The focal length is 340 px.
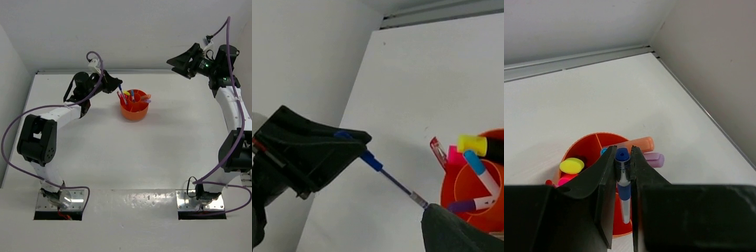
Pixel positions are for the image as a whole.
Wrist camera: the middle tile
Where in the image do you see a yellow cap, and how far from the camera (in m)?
(473,145), 0.419 m

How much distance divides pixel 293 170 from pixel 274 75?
0.605m

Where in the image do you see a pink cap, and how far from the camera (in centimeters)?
(455, 156), 43.8 centimeters

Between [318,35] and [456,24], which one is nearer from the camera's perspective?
[456,24]

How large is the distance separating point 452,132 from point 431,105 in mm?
88

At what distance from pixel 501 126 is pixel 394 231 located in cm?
27.4

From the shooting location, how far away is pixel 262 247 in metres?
0.990

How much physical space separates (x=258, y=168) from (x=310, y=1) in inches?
26.26

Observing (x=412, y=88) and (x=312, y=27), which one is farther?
(x=312, y=27)

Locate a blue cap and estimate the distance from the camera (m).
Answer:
[480, 171], 0.389 m

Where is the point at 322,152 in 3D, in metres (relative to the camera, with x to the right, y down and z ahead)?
(-0.063, 0.029, 0.379)

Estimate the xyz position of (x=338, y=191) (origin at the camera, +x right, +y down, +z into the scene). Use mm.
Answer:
(-100, 166, 852)

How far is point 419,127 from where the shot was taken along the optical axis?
67.7 cm

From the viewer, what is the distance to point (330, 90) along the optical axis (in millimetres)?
1020

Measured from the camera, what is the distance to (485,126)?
1.810 ft

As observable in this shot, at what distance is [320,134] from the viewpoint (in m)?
0.394

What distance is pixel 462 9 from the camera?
71.8cm

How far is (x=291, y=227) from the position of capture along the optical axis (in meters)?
1.027

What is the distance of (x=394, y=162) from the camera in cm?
70.6

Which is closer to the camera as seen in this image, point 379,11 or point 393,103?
point 393,103
